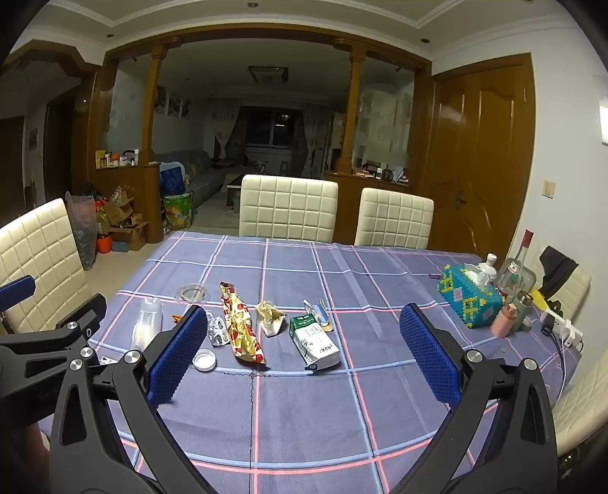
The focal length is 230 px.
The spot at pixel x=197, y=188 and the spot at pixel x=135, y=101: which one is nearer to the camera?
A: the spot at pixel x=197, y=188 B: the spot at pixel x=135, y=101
B

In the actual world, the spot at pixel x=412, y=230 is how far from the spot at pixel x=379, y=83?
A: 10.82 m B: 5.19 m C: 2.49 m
C

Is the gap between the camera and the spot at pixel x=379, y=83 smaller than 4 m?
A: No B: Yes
B

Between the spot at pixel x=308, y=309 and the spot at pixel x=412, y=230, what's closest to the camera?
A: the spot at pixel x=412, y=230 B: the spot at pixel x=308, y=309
B

